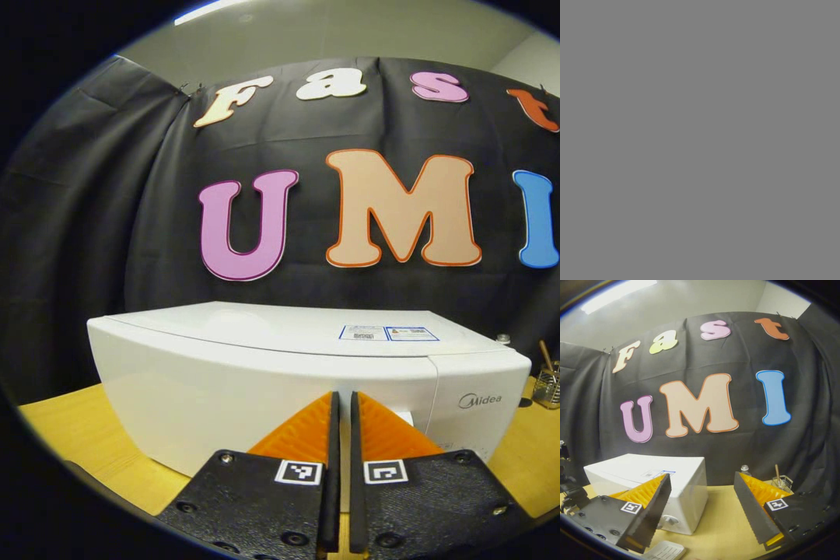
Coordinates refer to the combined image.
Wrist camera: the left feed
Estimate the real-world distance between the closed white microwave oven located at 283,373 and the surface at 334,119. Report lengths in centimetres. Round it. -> 67
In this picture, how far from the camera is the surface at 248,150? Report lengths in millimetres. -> 613
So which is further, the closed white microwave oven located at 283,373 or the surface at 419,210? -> surface at 419,210
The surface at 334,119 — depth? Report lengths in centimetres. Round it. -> 52
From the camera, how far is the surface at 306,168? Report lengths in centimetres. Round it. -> 53
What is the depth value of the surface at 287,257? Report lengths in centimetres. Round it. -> 54
